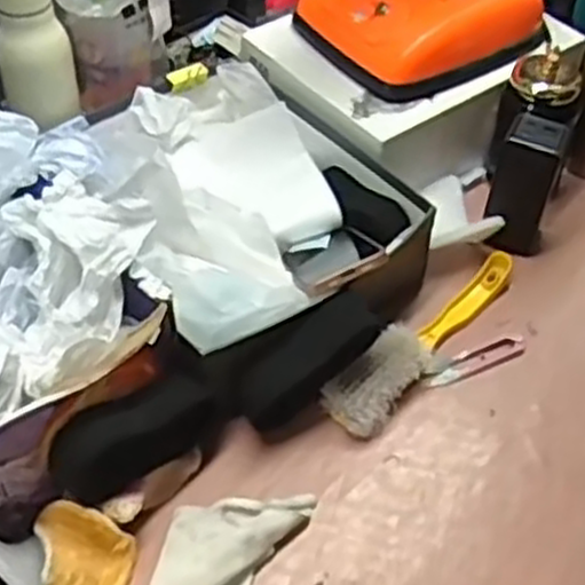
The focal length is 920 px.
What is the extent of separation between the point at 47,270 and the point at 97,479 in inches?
6.05

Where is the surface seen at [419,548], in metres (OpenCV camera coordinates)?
(0.095, 0.190, 0.695)

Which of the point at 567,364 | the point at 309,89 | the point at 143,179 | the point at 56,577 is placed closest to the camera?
the point at 56,577

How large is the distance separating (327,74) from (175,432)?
389 millimetres

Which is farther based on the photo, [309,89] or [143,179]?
[309,89]

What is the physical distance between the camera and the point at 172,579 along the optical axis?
0.654 m

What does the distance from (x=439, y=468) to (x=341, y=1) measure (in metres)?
0.453

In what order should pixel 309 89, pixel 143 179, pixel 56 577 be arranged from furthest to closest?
pixel 309 89 > pixel 143 179 > pixel 56 577

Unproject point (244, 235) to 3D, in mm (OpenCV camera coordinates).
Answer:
(-42, -51, 813)

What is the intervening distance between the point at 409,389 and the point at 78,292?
0.953ft

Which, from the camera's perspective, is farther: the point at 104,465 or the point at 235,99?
the point at 235,99

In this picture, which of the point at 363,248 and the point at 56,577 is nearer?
the point at 56,577

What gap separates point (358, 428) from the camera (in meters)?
0.745

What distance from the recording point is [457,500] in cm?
72.0

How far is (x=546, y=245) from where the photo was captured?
0.893 metres

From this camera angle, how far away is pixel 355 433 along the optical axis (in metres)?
0.748

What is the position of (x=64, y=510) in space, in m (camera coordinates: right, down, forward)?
(-0.160, 0.152, 0.667)

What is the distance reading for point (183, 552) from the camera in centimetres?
66.8

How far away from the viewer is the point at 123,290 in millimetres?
670

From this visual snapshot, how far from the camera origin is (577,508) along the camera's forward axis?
0.701 metres

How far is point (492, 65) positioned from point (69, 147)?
43.2 centimetres

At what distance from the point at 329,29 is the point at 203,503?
464 millimetres

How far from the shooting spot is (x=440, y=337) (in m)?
0.809
